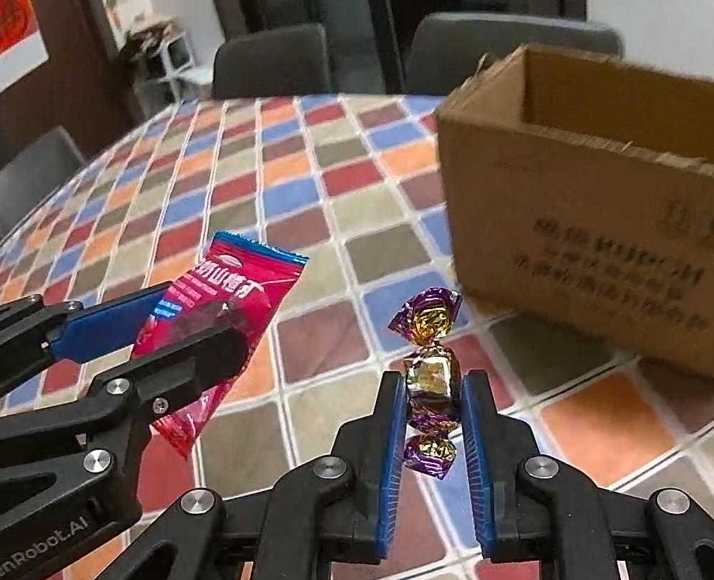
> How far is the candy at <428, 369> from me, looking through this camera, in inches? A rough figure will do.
It's 4 in away.
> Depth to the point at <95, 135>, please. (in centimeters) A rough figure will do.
Roughly 191 cm from the viewpoint.
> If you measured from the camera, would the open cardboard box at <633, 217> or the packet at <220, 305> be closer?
The packet, it seems.
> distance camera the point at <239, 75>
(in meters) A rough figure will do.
Around 0.92 m.
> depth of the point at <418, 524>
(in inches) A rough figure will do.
Maybe 9 in.
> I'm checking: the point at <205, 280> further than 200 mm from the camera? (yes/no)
No.
